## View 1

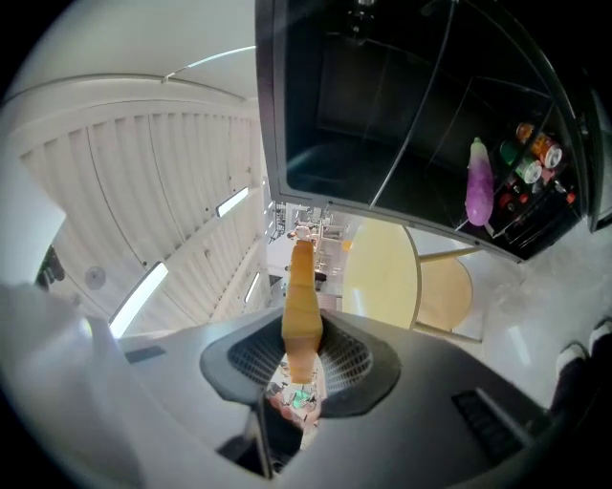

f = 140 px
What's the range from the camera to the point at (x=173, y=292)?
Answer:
5.6 ft
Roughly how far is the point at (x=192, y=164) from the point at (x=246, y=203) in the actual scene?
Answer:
6.8 ft
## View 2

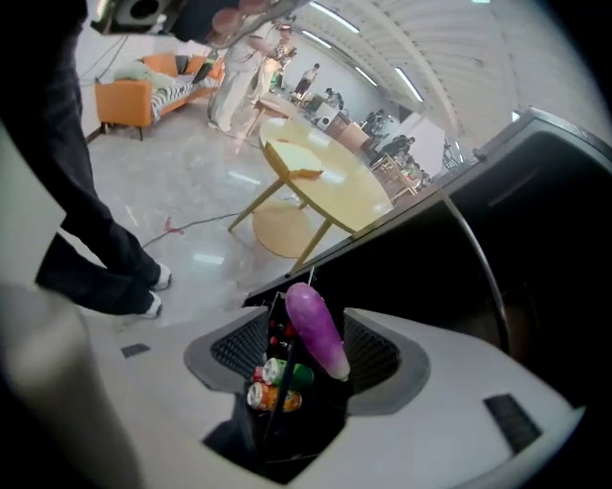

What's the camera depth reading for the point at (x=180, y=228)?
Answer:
2.3 ft
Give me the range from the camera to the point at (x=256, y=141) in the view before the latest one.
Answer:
10.5 ft
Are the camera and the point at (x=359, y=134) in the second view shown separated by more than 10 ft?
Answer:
no
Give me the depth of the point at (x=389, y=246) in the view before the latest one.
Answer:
1.4 ft
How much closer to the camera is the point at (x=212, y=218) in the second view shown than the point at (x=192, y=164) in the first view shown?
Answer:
2.9 ft
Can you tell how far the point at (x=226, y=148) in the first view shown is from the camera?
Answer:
7.9 ft
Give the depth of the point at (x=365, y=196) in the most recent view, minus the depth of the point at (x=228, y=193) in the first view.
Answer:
-8.0 ft
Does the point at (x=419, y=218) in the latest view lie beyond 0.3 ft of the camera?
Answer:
yes
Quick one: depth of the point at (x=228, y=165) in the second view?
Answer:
3.7 ft
